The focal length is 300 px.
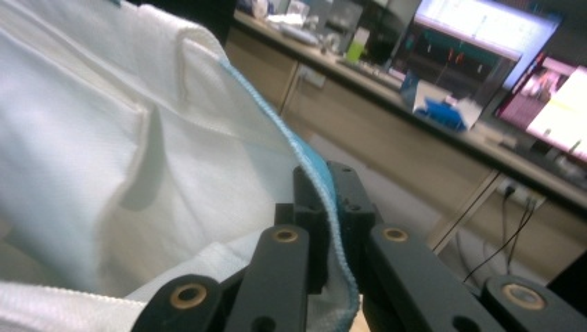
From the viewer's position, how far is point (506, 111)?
1541 mm

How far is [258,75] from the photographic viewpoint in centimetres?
191.5

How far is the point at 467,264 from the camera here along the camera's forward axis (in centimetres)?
182.7

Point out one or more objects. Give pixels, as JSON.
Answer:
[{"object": "light blue hem", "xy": [326, 192]}]

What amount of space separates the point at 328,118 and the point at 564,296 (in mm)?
1267

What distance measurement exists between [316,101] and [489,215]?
3.507 ft

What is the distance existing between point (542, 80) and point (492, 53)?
266 millimetres

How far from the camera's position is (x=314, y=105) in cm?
180.5

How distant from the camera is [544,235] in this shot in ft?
4.230

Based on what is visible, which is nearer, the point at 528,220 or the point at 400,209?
the point at 528,220

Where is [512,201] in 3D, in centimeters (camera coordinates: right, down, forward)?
(97.5, 15.7, 132.5)

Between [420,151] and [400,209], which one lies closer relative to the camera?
[420,151]

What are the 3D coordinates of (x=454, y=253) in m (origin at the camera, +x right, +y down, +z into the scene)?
(1.006, 0.548, 1.862)

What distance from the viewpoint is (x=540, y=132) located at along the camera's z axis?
148.0 centimetres

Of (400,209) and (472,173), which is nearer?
(472,173)

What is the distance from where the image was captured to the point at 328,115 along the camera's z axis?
5.813 ft

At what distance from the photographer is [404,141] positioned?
1.564 m

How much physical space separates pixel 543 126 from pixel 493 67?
0.383m
